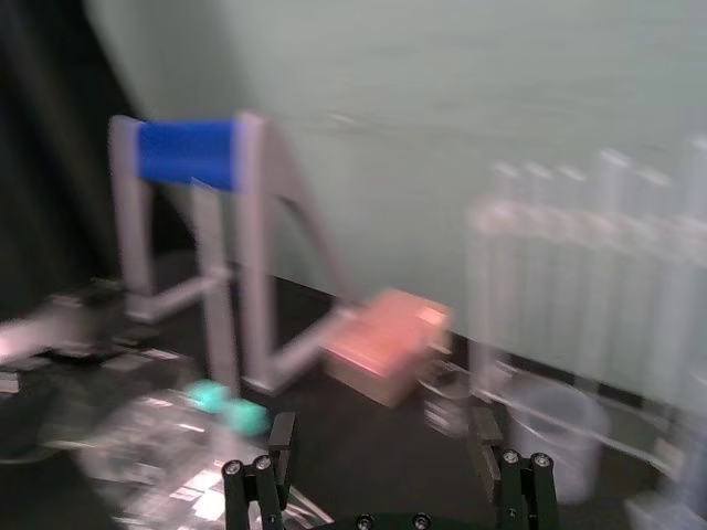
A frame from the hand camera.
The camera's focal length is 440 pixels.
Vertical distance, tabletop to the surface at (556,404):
2.3 inches
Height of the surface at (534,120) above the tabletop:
7.7 inches
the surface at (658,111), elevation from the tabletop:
8.0 inches
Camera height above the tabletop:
12.5 inches
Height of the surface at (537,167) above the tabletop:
5.1 inches
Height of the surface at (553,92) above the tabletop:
9.1 inches
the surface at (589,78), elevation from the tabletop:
9.6 inches
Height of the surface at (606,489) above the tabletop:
0.0 inches
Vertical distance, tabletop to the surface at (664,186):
4.6 inches
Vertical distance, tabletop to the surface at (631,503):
0.0 inches
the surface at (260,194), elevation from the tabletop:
8.2 inches
